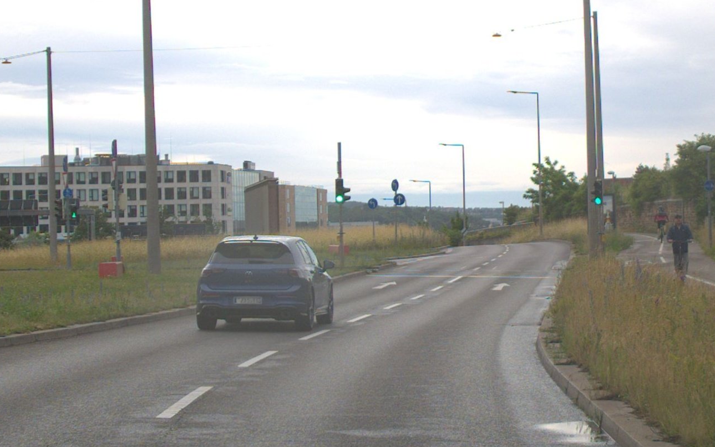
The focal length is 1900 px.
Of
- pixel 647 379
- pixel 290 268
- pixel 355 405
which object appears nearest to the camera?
pixel 647 379

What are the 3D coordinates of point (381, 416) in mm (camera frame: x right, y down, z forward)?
(180, 1440, 14280)

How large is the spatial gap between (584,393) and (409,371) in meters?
2.94

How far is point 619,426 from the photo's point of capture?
1373cm

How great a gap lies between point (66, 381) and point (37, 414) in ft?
9.52

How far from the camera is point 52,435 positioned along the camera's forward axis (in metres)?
12.7

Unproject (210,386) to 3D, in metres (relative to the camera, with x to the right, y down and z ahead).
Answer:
(-1.27, 1.40, 16.38)

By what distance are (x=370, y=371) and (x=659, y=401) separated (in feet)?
18.0

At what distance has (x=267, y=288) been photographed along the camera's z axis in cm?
2756

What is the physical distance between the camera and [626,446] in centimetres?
1250

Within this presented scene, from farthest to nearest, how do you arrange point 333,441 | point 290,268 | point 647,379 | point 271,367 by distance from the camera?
point 290,268 → point 271,367 → point 647,379 → point 333,441

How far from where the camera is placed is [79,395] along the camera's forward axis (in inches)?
617

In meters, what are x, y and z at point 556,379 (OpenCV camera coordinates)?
(1.85, 1.44, 17.64)

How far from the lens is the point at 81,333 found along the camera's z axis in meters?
25.1

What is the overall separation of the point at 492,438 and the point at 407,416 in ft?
5.19

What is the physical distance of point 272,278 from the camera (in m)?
27.6

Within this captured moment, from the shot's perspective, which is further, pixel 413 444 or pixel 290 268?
pixel 290 268

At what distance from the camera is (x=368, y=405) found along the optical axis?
1499 centimetres

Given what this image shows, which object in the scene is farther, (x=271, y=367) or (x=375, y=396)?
(x=271, y=367)

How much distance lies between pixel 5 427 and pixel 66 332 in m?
11.5

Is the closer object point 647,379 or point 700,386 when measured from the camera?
point 700,386

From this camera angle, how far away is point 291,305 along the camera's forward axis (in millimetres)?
27611

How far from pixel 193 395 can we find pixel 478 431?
128 inches
